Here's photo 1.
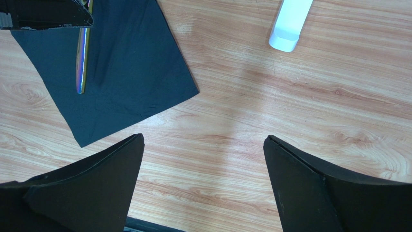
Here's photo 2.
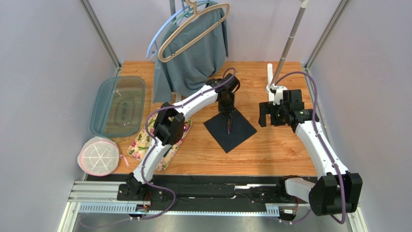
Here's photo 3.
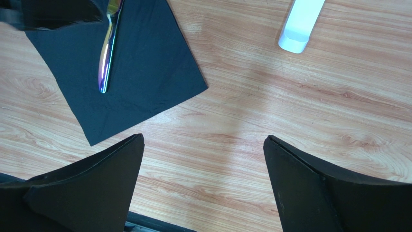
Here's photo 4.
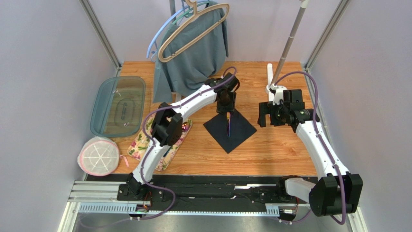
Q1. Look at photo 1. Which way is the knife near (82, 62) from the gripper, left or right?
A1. left

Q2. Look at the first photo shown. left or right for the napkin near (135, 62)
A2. left

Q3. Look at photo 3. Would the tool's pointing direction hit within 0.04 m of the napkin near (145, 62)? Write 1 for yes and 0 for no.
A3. 0

